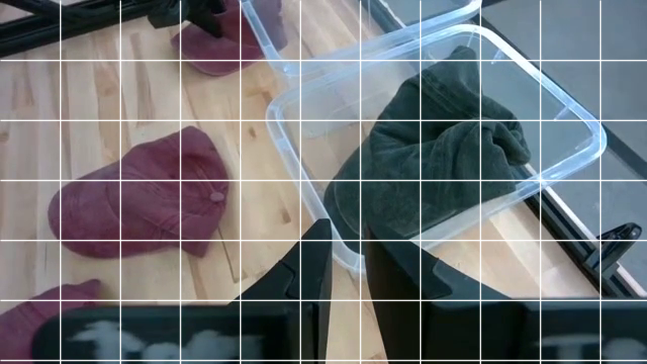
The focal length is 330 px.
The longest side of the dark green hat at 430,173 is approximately 191 millimeters.
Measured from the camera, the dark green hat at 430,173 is 265 millimeters away.
